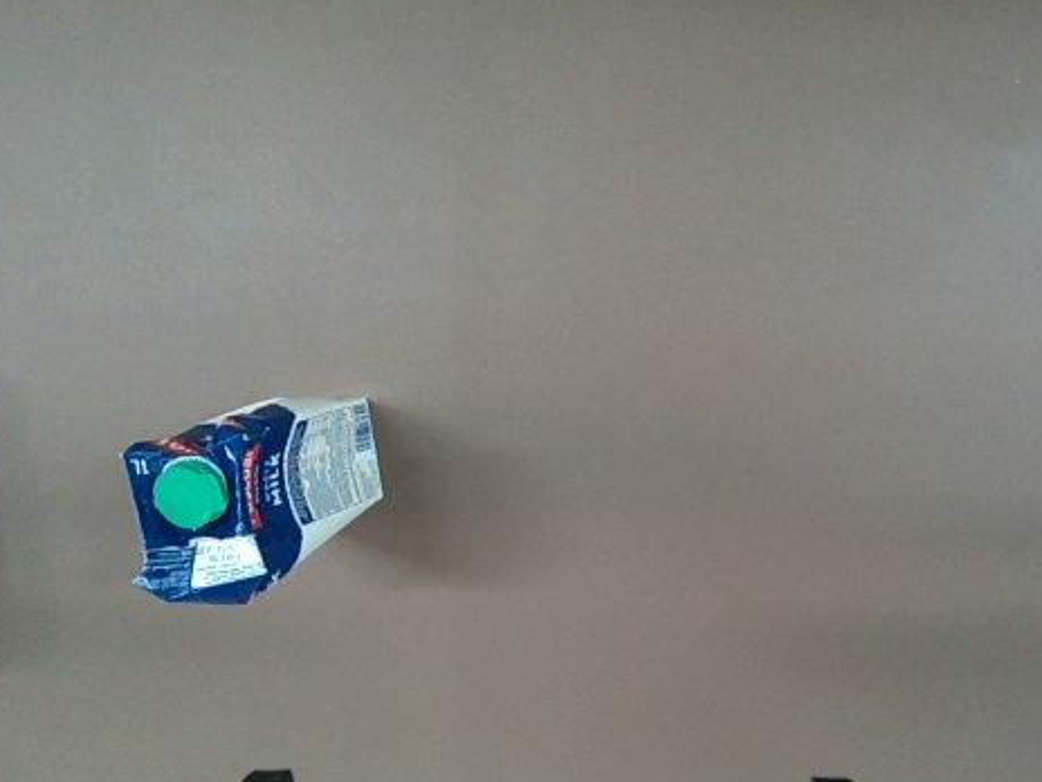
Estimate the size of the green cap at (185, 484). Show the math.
Actual size ≈ 3.3 cm
Edges: (173, 460), (205, 525)
Size in pixels = √((205 − 173)² + (525 − 460)²) = 72 px
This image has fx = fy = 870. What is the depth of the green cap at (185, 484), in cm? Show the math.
Distance from the camera = focal length × actual size / size in pixels = 870 × 3.3 / 72 = 39.9 cm
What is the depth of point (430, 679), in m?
0.628
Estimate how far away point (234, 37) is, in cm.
55.0
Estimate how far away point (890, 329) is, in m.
0.574
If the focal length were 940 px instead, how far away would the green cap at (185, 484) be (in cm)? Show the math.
Distance from the camera = focal length × actual size / size in pixels = 940 × 3.3 / 72 = 43.1 cm
